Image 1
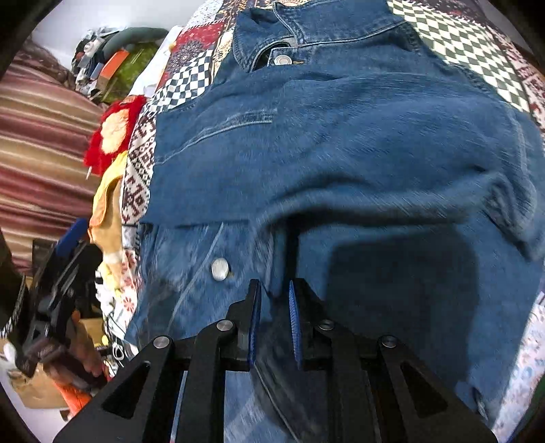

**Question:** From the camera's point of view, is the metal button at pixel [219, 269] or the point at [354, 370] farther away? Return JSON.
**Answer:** {"answer": "metal button at pixel [219, 269]"}

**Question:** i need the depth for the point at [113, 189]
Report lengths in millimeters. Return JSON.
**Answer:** {"answer_mm": 322}

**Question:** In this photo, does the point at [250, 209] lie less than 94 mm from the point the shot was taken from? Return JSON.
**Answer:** {"answer": false}

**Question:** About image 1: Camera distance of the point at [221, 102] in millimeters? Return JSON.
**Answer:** {"answer_mm": 193}

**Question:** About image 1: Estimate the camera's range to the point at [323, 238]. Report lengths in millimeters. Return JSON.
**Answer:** {"answer_mm": 131}

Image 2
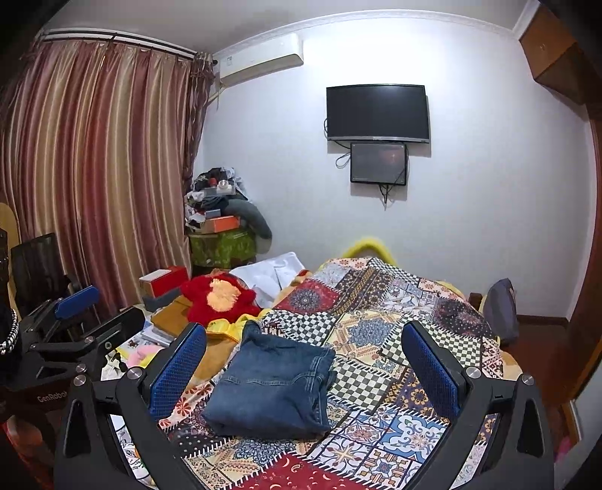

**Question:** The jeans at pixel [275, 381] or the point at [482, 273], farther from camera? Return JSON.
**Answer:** {"answer": "point at [482, 273]"}

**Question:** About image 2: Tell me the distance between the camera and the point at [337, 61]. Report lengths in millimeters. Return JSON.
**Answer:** {"answer_mm": 1361}

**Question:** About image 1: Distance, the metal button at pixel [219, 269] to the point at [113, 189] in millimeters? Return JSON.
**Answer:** {"answer_mm": 340}

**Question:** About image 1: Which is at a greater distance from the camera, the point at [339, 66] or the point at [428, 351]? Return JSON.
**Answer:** {"answer": "point at [339, 66]"}

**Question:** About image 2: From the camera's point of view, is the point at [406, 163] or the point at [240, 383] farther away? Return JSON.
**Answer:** {"answer": "point at [406, 163]"}

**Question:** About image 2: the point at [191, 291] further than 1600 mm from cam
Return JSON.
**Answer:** {"answer": false}

